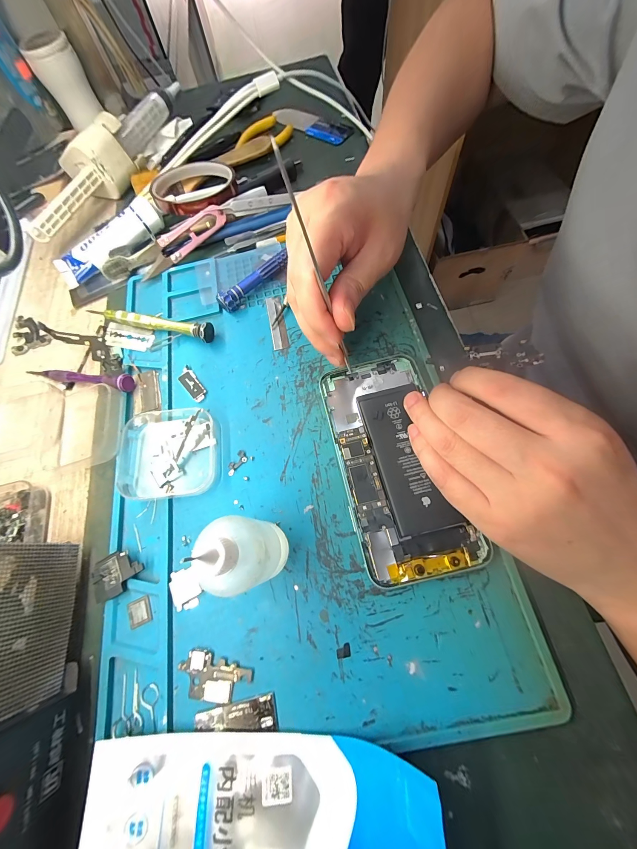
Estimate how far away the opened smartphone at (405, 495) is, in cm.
19.9
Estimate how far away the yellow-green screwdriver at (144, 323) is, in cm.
25.6
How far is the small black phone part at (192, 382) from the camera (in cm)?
23.9
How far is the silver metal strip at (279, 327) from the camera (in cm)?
25.5
